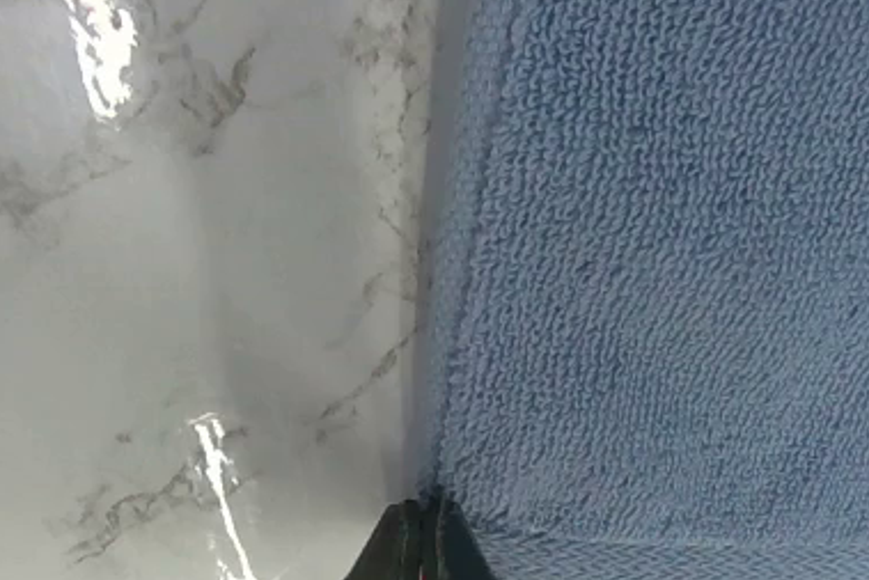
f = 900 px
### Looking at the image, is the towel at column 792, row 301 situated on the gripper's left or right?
right

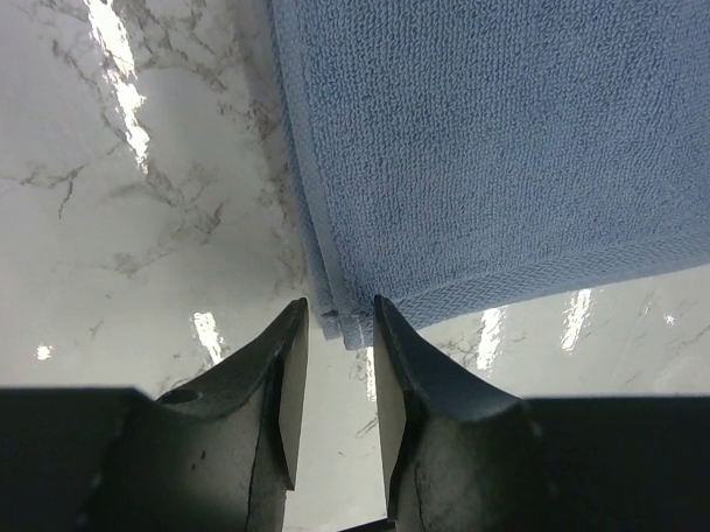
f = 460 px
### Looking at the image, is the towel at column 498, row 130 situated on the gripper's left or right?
right

